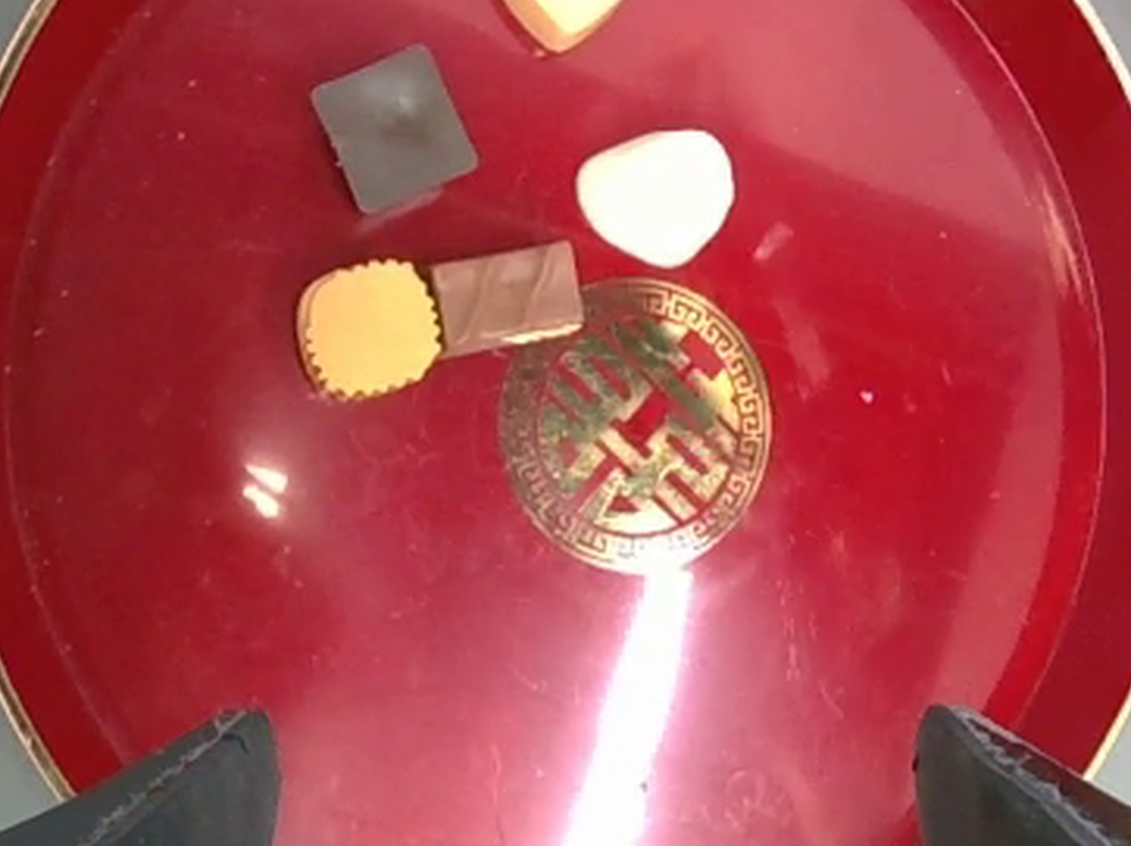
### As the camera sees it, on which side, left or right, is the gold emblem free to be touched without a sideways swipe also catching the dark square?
right

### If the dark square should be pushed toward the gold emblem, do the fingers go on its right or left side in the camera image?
left

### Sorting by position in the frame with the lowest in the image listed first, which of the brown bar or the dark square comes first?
the brown bar

